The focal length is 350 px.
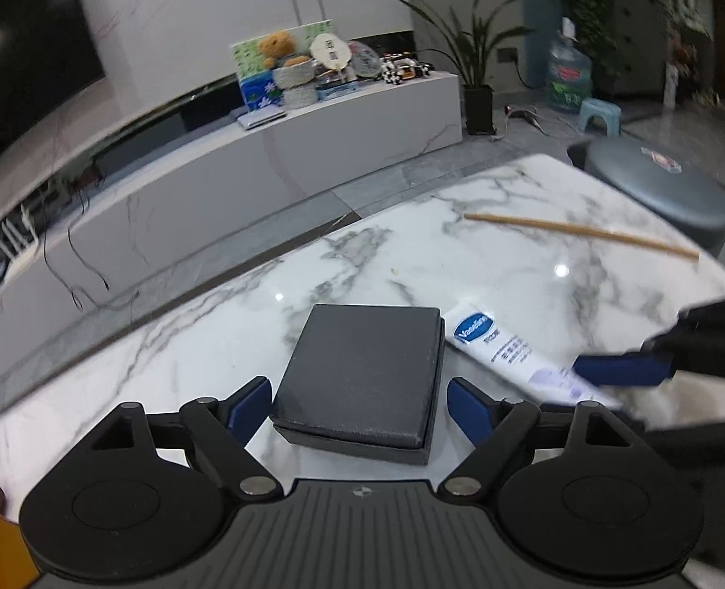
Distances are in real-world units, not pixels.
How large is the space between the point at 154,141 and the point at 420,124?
990mm

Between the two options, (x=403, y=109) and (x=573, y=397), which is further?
(x=403, y=109)

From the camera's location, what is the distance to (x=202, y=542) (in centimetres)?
4.3

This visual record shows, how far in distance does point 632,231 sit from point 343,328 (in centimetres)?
26.1

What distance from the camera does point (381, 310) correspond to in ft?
0.56

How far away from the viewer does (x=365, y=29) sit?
1.09 metres

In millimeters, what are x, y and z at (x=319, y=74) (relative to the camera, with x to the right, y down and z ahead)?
(-149, -762, 1028)

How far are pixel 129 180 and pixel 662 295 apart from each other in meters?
1.33

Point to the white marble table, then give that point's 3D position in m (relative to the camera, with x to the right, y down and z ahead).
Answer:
(500, 269), at (0.096, -0.018, 0.229)

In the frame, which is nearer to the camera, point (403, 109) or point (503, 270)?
point (503, 270)

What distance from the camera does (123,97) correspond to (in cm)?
84.2

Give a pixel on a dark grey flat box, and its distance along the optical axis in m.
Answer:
(359, 377), 0.146 m

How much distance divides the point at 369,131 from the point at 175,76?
72.3cm

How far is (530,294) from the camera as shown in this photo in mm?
209

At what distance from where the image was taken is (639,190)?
0.29 metres

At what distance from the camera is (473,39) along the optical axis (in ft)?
3.62

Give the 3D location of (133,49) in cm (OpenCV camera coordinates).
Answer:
(-76.1, -82.4, 75.4)

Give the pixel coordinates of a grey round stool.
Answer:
(658, 190)

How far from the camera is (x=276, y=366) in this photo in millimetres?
207

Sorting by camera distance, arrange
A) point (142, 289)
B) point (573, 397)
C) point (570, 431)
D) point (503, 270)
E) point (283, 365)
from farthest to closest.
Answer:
point (142, 289), point (503, 270), point (283, 365), point (573, 397), point (570, 431)
